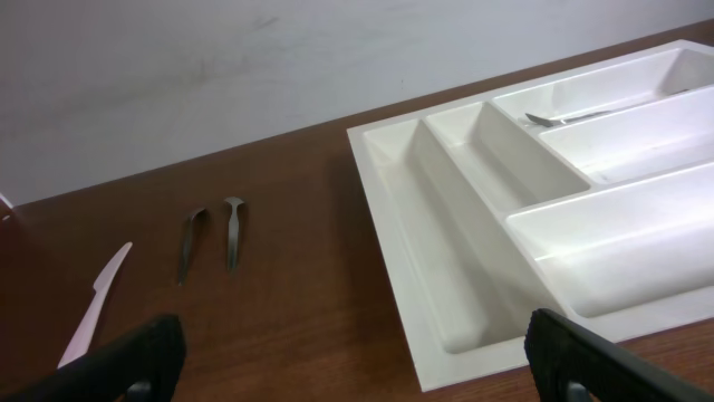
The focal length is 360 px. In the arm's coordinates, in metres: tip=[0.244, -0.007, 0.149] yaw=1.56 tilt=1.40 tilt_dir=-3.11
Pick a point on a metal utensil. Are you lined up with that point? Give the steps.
Metal utensil: at (231, 200)
Where the gripper would land, going straight down: below the image
Offset right in the image ≈ -0.205 m
Offset up in the image ≈ 0.328 m
Image right, in the arm's axes = (cos(yaw), sin(yaw)) = (cos(1.56), sin(1.56)) = (0.011, 1.000)
Image up, in the arm's axes = (-sin(yaw), cos(yaw)) = (-1.000, 0.011)
Move = offset right * image right + offset up * image up = -0.205 * (0.011, 1.000) + 0.328 * (-1.000, 0.011) = (-0.330, -0.201) m
Goal = tip + move = (0.244, -0.007) + (-0.330, -0.201) = (-0.086, -0.208) m
Length of the move = sqrt((-0.330)^2 + (-0.201)^2) = 0.386 m
Lined up (within 0.02 m)? 0.386 >= 0.02, so no
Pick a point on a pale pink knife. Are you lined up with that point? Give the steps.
Pale pink knife: at (78, 346)
Where the gripper would land, going straight down: below the image
Offset right in the image ≈ -0.297 m
Offset up in the image ≈ 0.131 m
Image right, in the arm's axes = (cos(yaw), sin(yaw)) = (cos(1.56), sin(1.56)) = (0.011, 1.000)
Image up, in the arm's axes = (-sin(yaw), cos(yaw)) = (-1.000, 0.011)
Move = offset right * image right + offset up * image up = -0.297 * (0.011, 1.000) + 0.131 * (-1.000, 0.011) = (-0.134, -0.296) m
Goal = tip + move = (0.244, -0.007) + (-0.134, -0.296) = (0.110, -0.303) m
Length of the move = sqrt((-0.134)^2 + (-0.296)^2) = 0.325 m
Lined up (within 0.02 m)? 0.325 >= 0.02, so no
